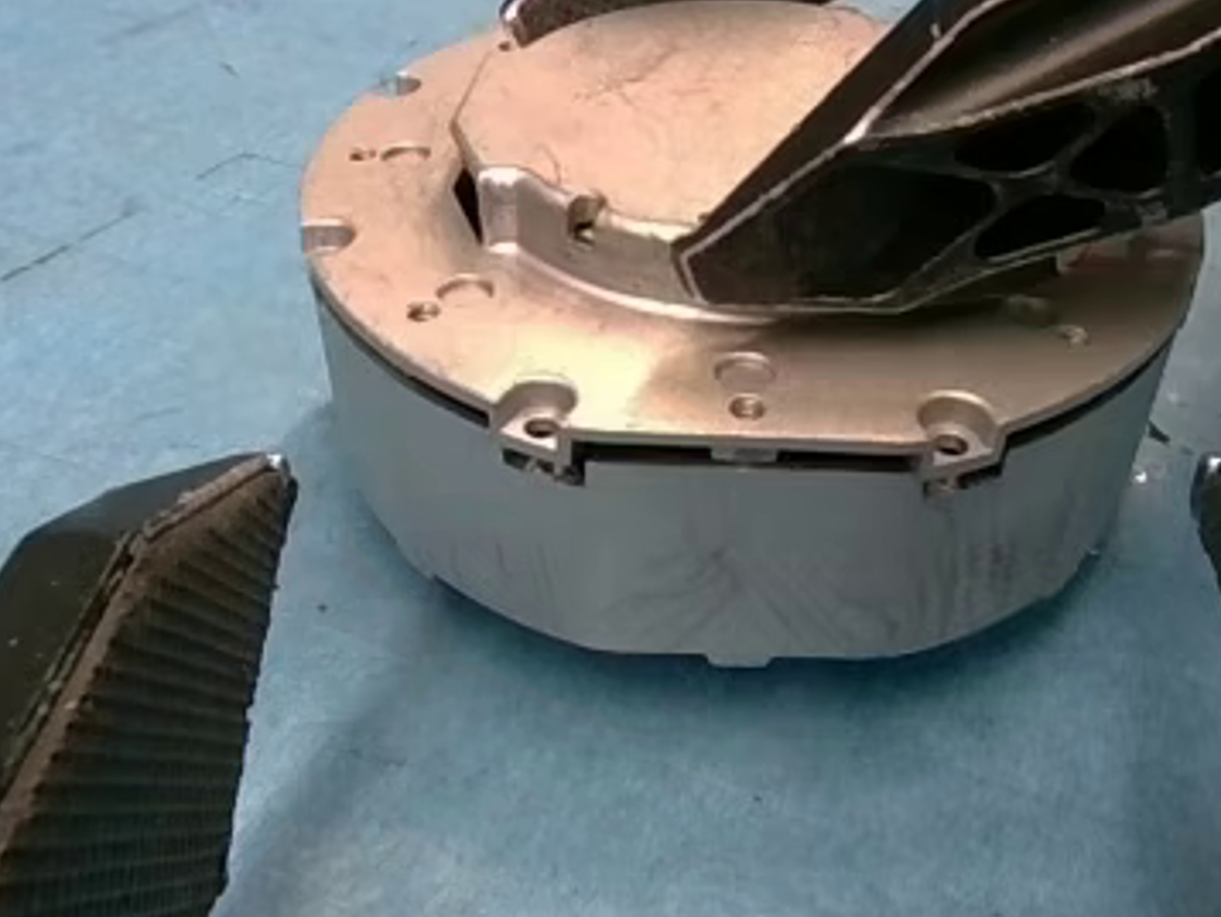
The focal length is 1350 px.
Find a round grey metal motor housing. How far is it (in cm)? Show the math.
Pixel: (637, 467)
Edges: (323, 333), (1174, 333)
Apparent span = 1174 − 323 = 851 px
Actual span ≈ 7.8 cm
Depth = focal length × actual span / apparent span = 1350 × 7.8 / 851 = 12.4 cm
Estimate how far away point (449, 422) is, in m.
0.118
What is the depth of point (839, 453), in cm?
11.0
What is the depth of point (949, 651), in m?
0.140
